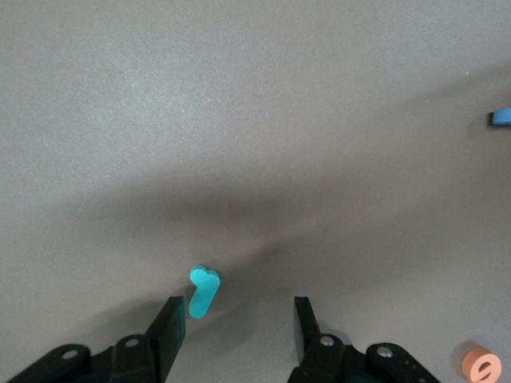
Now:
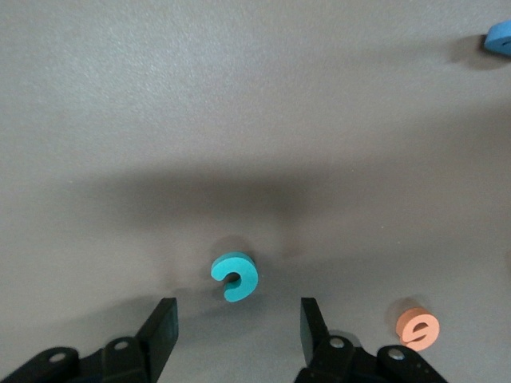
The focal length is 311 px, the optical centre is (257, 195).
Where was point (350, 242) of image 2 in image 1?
[411, 304]
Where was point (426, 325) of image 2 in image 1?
[490, 364]
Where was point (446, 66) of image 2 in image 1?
[465, 143]
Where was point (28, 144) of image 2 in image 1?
[140, 281]
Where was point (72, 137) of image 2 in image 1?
[174, 268]
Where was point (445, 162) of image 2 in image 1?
[477, 220]
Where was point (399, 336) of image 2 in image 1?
[467, 377]
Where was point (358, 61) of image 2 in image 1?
[394, 156]
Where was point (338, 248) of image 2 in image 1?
[402, 310]
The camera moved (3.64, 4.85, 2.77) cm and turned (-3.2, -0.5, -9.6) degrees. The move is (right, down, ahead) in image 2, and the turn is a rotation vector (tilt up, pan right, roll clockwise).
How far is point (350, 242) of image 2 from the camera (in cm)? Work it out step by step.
In image 1: (411, 304)
Lens distortion: small
Corrected for the turn = (411, 304) rotated by (3.2, 0.5, 9.6) degrees = (393, 309)
Disparity in y = 309 - 242 = 67 px
Pixels from centre = 309 - 195 = 114 px
Depth = (focal length * move down - pixels from centre * move ahead) / disparity = (311 * 4.85 - 114 * 2.77) / 67 = (1508.35 - 315.78) / 67 = 1192.57 / 67 = 17.8 cm
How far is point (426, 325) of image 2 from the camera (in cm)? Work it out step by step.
In image 1: (490, 364)
Lens distortion: small
Corrected for the turn = (490, 364) rotated by (3.2, 0.5, 9.6) degrees = (458, 378)
Disparity in y = 378 - 325 = 53 px
Pixels from centre = 378 - 195 = 183 px
Depth = (focal length * move down - pixels from centre * move ahead) / disparity = (311 * 4.85 - 183 * 2.77) / 53 = (1508.35 - 506.91) / 53 = 1001.44 / 53 = 18.9 cm
